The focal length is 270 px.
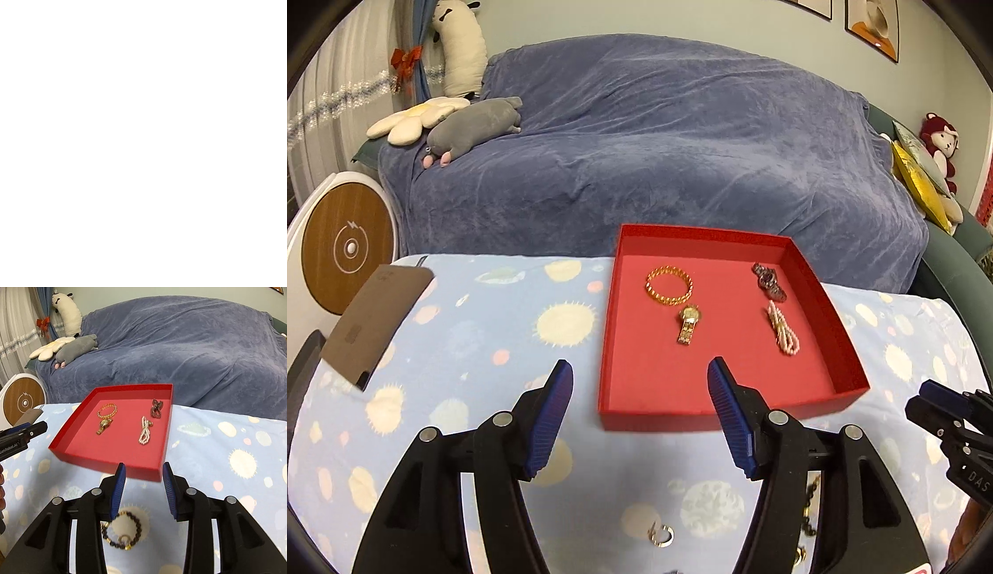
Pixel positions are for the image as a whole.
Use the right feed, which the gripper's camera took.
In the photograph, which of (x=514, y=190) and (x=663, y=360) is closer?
(x=663, y=360)

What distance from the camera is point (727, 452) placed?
19.2 centimetres

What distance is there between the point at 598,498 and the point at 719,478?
0.312 ft

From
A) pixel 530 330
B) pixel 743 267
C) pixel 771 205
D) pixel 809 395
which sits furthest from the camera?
pixel 771 205

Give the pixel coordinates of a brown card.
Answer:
[375,322]

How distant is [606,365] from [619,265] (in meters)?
0.134

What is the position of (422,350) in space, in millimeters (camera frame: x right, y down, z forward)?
(-251, 62, 235)

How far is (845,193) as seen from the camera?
0.689m

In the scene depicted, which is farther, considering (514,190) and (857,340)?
(514,190)

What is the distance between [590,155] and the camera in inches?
28.09

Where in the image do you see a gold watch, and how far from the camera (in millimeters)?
(689, 324), 278 millimeters

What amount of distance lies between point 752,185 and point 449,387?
0.788 meters

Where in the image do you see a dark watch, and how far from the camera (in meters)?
[769,281], 0.324 meters

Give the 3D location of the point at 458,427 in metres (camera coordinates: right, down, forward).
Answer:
(-0.166, 0.119, 0.186)

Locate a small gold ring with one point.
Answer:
(660, 534)

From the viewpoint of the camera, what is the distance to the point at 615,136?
2.784ft

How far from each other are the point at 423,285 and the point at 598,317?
26.9 centimetres

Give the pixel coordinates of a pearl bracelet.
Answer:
(783, 330)

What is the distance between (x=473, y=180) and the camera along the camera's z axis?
0.681 metres

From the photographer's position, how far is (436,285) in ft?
1.012

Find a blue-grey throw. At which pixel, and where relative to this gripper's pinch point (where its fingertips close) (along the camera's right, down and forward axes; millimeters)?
(663, 154), offset (60, -437, 570)

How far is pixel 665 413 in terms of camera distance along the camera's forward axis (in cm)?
17.0

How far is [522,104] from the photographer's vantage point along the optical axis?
95.8 cm
